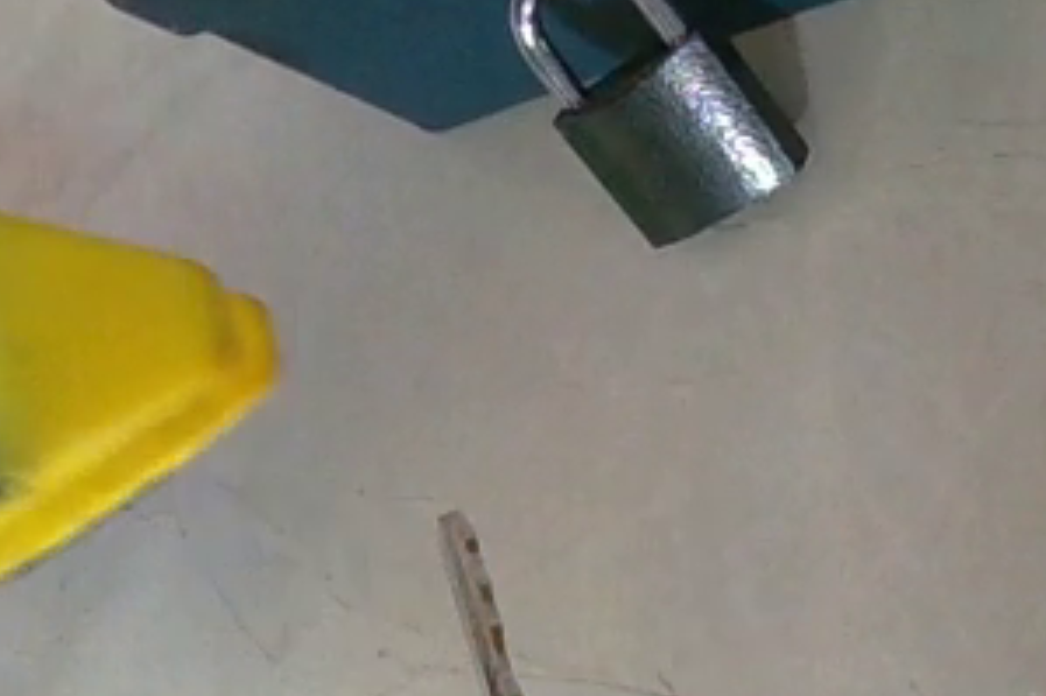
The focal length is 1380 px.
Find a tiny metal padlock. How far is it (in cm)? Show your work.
Pixel: (680, 131)
Endpoints: (572, 144), (700, 36)
Span in pixels = sqrt((700 - 572)^2 + (144 - 36)^2) = 167 px
Physical span: about 2.7 cm
Distance = focal length * physical span / span in pixels = 1380 * 2.7 / 167 = 22.3 cm
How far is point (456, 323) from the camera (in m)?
0.279
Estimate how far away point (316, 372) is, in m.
0.309
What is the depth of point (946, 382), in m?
0.202
